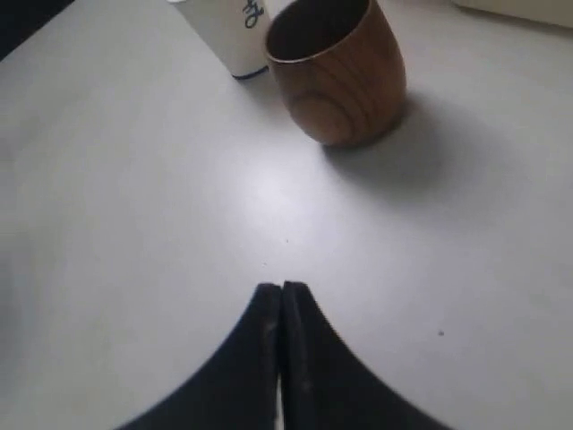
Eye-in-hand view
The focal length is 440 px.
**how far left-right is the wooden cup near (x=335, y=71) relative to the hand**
right by 28 millimeters

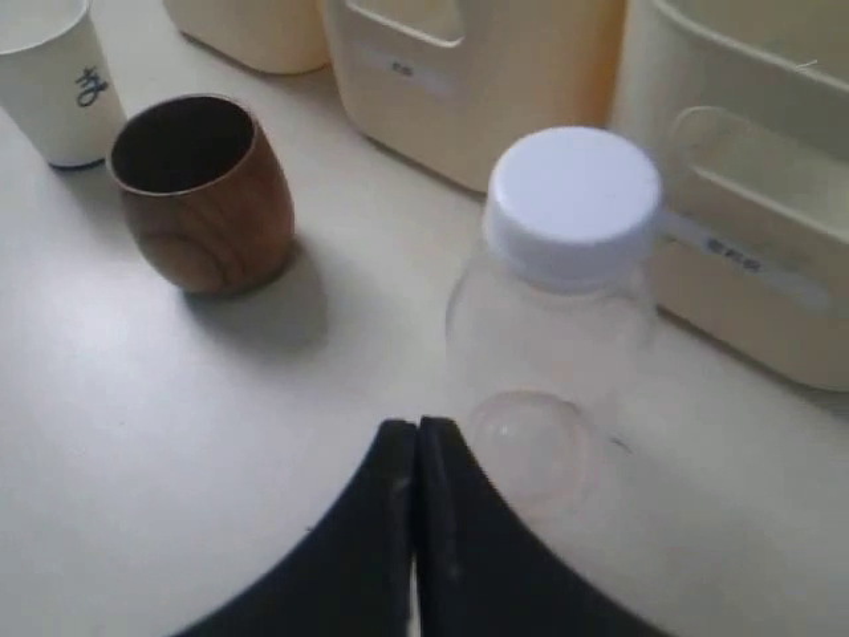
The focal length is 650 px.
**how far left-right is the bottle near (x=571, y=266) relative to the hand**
right by 34 millimeters

